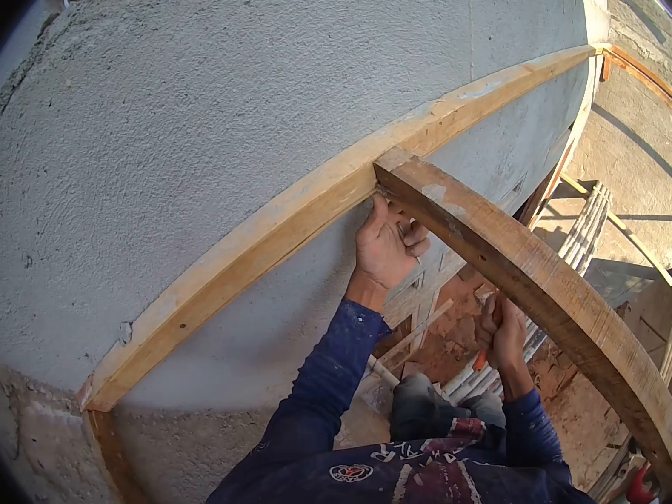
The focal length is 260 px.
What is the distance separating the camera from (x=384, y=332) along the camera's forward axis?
414 millimetres

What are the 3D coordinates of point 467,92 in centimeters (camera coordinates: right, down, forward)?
(19.4, -24.1, 30.4)

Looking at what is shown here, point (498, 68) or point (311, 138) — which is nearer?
point (311, 138)

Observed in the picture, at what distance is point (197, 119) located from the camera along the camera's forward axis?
0.576ft

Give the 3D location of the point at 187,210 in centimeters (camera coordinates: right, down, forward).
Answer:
(-14.7, -4.1, 22.9)

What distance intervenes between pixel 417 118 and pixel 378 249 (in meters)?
0.181

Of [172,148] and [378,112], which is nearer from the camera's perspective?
[172,148]

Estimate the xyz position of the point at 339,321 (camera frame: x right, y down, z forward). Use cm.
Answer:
(0.4, 10.3, 38.2)

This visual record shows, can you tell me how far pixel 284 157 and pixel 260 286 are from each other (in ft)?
0.665

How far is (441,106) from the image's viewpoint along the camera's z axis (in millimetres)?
296

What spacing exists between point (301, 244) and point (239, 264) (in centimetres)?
7.7

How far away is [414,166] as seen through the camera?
10.02 inches

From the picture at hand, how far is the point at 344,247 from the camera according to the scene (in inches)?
17.45

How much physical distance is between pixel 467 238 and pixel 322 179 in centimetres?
16.0

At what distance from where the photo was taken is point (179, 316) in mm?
254

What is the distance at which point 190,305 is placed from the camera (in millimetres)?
257

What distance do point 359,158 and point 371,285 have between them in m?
0.181

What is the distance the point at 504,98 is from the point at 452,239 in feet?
1.078

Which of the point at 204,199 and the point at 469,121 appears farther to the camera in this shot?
the point at 469,121

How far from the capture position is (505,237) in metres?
0.189

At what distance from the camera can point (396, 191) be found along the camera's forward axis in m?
0.277

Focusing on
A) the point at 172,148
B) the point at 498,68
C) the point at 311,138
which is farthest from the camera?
the point at 498,68

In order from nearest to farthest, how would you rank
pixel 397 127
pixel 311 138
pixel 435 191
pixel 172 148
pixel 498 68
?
1. pixel 172 148
2. pixel 435 191
3. pixel 311 138
4. pixel 397 127
5. pixel 498 68
